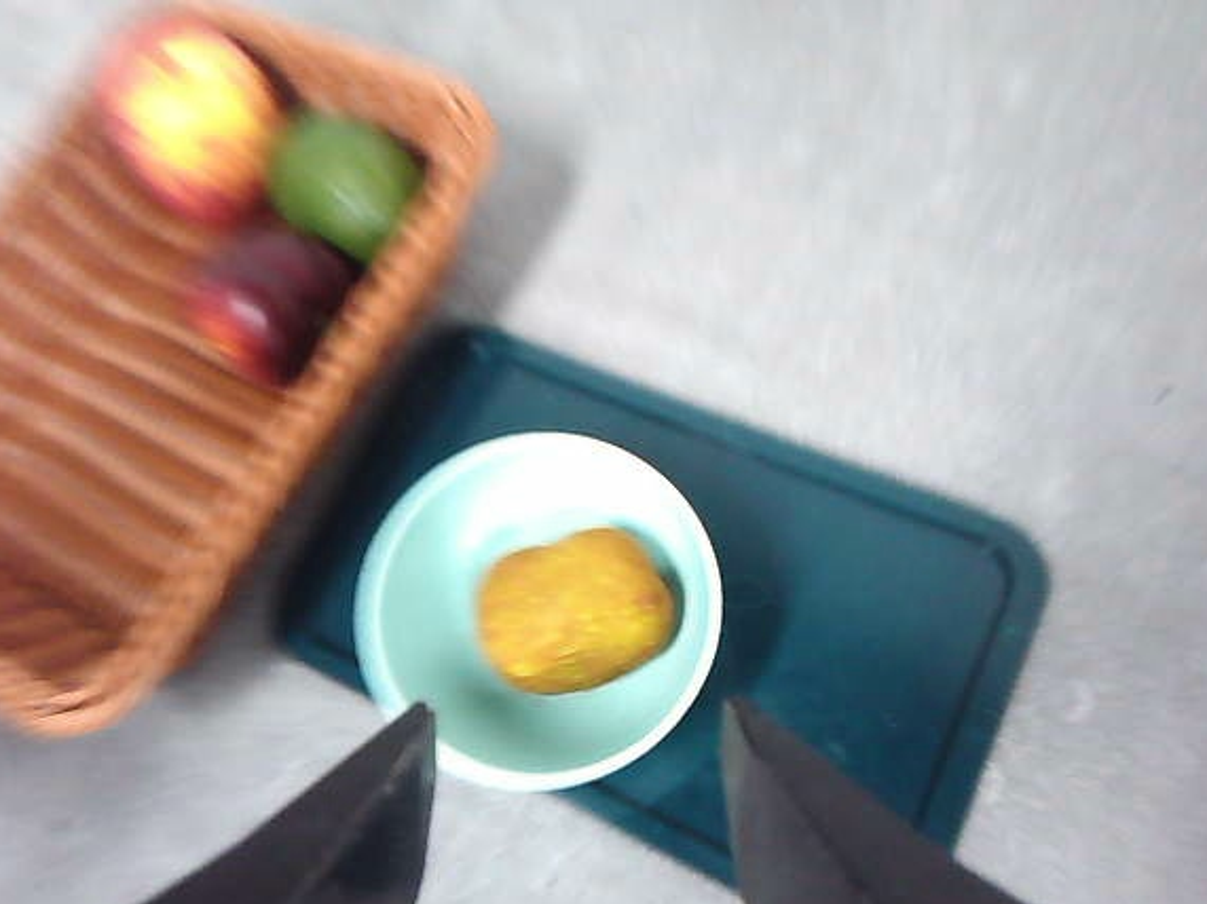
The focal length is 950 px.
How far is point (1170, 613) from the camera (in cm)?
33.9
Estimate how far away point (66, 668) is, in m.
0.346
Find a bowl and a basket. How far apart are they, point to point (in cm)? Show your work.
Bowl: pixel (428, 655), depth ≈ 34.4 cm
Basket: pixel (75, 531), depth ≈ 40.8 cm
Gap in the image plane ≈ 16.6 cm
Depth gap = 40.8 - 34.4 = 6.4 cm
Distance = sqrt(gap in the image plane^2 + depth gap^2) = sqrt(16.6^2 + 6.4^2) = 17.8 cm
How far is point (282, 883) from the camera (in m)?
0.080
